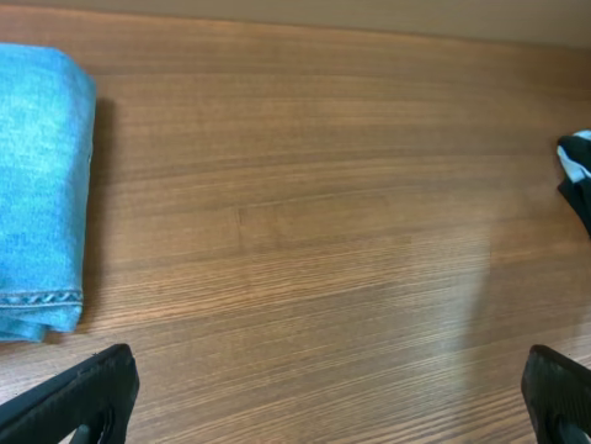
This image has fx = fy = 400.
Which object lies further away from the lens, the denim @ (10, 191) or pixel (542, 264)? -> pixel (542, 264)
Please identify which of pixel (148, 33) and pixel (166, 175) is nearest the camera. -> pixel (166, 175)
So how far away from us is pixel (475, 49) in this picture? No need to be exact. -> 628 mm
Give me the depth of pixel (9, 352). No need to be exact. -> 315 mm
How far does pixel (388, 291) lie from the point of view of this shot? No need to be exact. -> 397 mm
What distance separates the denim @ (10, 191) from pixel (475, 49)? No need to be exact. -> 649 mm
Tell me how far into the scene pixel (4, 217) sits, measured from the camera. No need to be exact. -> 315 mm
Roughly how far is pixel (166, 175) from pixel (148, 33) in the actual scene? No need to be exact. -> 202 mm
